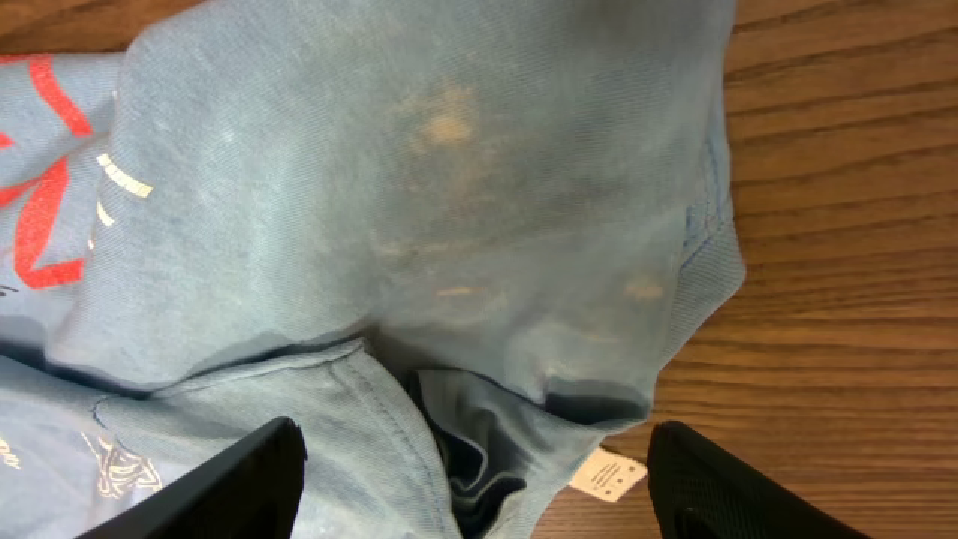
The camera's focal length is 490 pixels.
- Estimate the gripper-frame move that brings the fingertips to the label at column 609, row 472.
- Right by 5.4 centimetres, down by 8.5 centimetres and forward by 7.2 centimetres.
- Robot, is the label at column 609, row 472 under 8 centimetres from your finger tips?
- No.
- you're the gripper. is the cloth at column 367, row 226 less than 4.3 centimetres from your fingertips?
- No.
